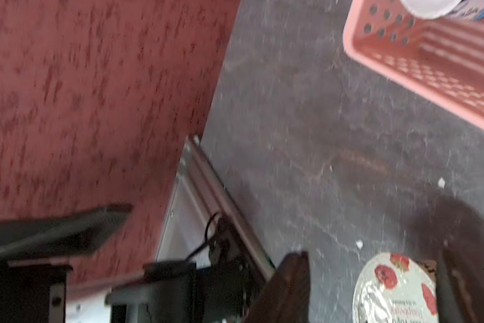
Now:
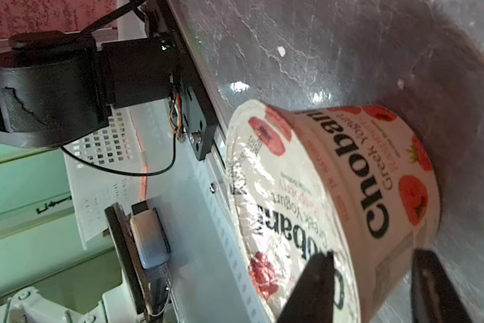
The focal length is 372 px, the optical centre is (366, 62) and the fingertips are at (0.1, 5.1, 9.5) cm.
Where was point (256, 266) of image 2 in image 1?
out of view
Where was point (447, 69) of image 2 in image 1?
[468, 227]
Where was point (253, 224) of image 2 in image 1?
out of view
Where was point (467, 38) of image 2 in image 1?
[475, 210]
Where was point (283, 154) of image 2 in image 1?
[396, 285]
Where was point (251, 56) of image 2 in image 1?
[330, 255]
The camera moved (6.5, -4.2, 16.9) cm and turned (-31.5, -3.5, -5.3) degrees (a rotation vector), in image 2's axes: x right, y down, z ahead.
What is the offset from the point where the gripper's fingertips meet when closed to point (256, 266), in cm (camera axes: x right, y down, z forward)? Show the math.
Match in image 1: out of view, so can't triangulate
Estimated depth ≈ 16.6 cm
Right of the camera ≈ -4.9 cm
Down from the camera ≈ 8.5 cm
From the fingertips = (right, down, depth) - fingertips = (-4.9, 8.5, 16.6) - (0.1, 5.1, 9.5) = (-5.0, 3.4, 7.1) cm
Is that point where the fingertips would close? no
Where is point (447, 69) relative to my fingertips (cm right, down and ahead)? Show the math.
Match in image 1: (468, 227)
Lens distortion: small, but non-square pixels can throw off triangulation
Estimated depth ≈ 13.9 cm
Right of the camera = (x - centre x) × depth / focal length = (447 - 366) × 13.9 / 372 = 3.0 cm
Down from the camera = (y - centre y) × depth / focal length = (69 - 62) × 13.9 / 372 = 0.3 cm
From the fingertips = (right, down, depth) - fingertips = (3.0, 0.3, 13.9) - (0.1, 5.1, 9.5) = (2.9, -4.8, 4.4) cm
Is that point where the fingertips would close? no
